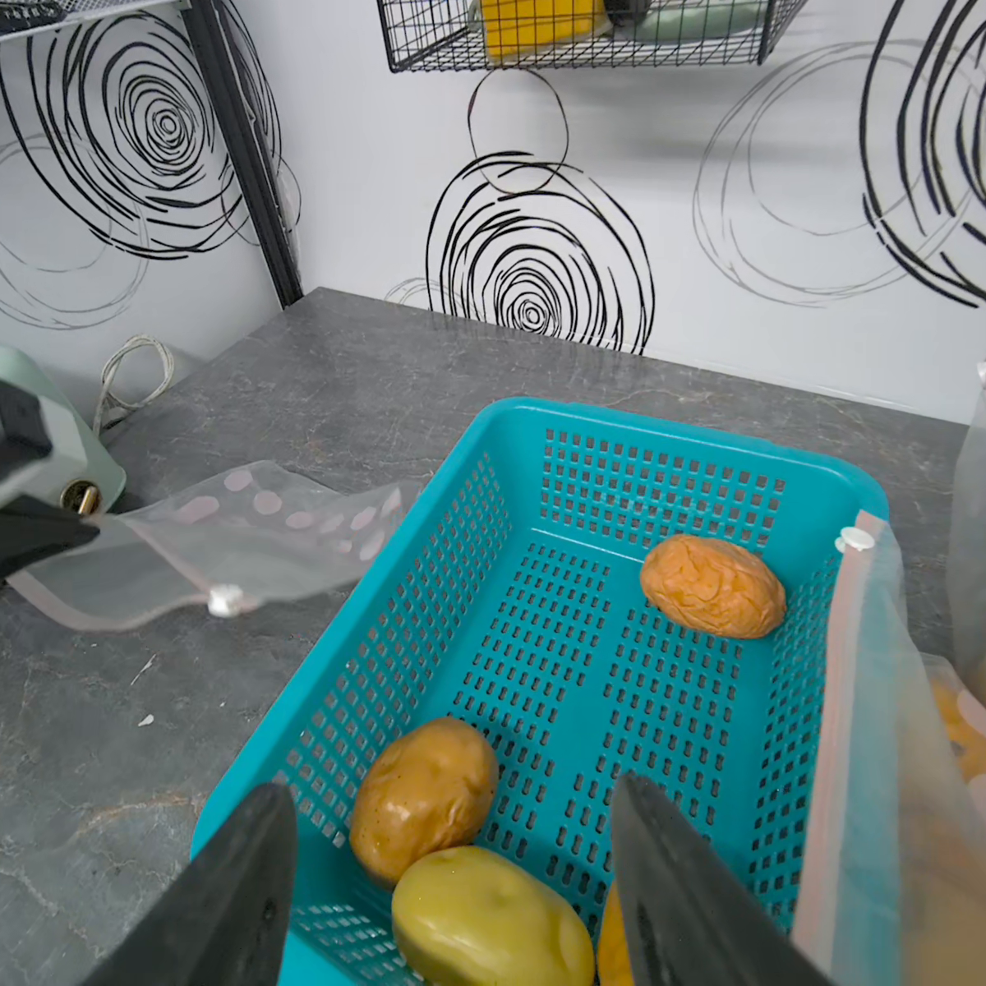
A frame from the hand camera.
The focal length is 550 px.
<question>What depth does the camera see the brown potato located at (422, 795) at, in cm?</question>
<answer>29 centimeters</answer>
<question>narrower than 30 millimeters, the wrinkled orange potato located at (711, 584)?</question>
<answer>no</answer>
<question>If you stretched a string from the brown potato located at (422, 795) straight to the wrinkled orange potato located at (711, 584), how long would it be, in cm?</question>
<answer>22 centimeters</answer>
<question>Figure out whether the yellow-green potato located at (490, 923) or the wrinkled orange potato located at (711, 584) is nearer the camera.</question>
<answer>the yellow-green potato</answer>
